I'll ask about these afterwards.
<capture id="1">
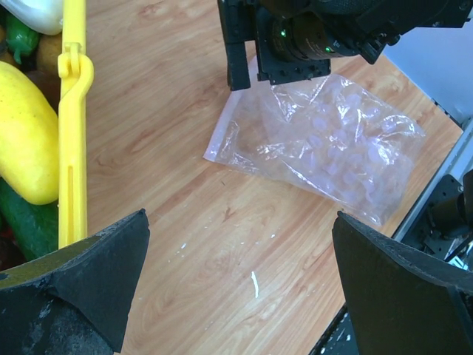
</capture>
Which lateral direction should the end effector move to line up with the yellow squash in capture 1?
Left.

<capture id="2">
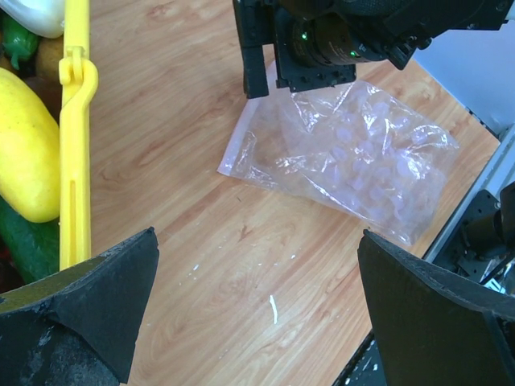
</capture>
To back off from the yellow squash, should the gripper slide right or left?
Right.

